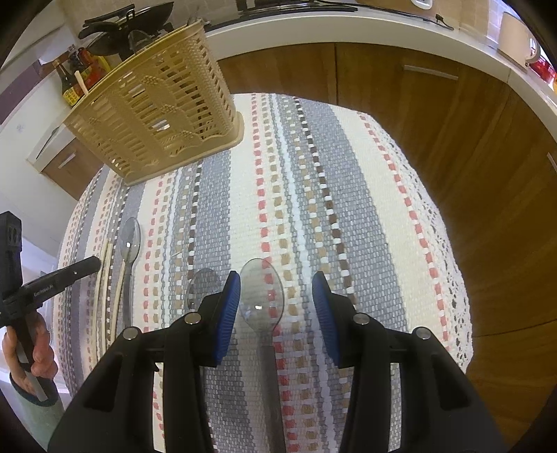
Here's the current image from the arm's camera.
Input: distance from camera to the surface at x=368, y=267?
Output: 14.3 cm
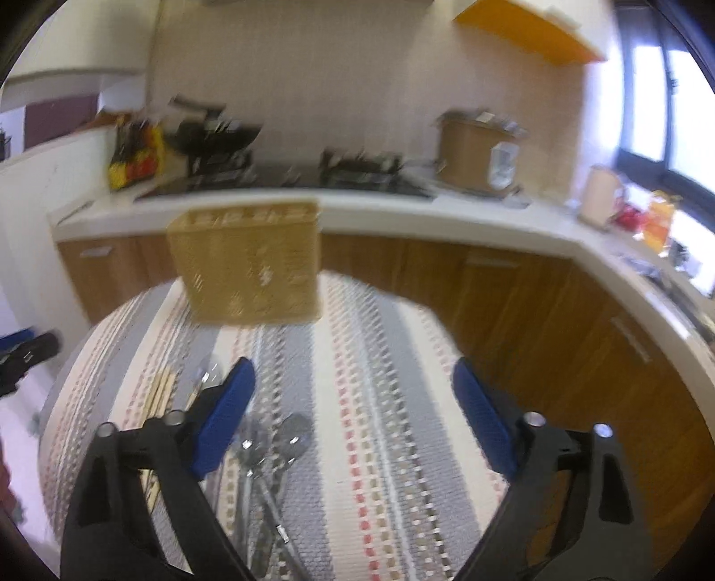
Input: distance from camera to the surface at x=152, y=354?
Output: 28.5 cm
